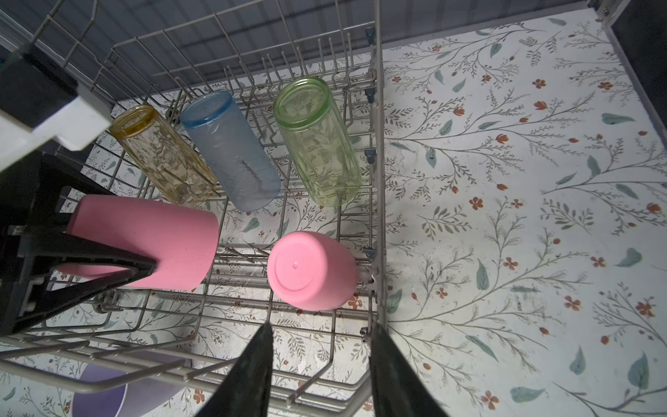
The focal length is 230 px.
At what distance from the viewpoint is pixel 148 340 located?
0.376 m

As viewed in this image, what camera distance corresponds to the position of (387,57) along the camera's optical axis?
461mm

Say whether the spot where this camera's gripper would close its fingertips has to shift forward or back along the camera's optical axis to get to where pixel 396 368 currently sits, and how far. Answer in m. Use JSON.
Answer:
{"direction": "back", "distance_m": 0.026}

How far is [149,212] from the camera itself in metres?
0.201

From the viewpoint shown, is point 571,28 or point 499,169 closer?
point 499,169

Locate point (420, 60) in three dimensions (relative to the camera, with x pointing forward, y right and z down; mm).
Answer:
(435, 183, -251)

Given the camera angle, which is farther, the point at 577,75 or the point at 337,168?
the point at 577,75

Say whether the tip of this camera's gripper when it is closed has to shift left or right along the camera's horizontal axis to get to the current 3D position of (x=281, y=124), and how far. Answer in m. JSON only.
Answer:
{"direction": "left", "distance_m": 0.040}

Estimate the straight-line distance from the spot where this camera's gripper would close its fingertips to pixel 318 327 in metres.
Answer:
0.242

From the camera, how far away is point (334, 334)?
28.4 cm

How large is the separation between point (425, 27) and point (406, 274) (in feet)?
1.478

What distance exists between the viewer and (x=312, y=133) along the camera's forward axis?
0.223 m

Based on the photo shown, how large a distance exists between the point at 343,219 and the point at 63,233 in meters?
0.289

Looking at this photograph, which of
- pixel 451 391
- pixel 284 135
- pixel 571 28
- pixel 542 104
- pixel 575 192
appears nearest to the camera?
pixel 284 135

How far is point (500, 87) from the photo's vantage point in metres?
0.371

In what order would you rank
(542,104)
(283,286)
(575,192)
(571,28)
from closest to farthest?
(283,286)
(575,192)
(542,104)
(571,28)

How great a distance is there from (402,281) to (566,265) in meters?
0.182

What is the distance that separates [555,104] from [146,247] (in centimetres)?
53.3

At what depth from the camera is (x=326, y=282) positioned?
19.3 centimetres

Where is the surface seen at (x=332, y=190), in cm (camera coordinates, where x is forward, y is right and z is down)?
(29.4, 1.2, -1.7)

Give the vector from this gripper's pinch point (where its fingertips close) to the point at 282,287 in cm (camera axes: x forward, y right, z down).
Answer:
(10.6, -3.6, 1.6)

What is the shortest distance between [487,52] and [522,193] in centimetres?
24.8

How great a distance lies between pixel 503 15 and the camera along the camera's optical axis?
428 millimetres

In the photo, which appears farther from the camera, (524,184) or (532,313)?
(524,184)

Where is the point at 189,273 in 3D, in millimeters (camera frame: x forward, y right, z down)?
(217, -124, 60)

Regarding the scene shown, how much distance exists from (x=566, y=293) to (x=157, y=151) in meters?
0.523

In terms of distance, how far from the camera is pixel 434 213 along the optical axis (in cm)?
32.8
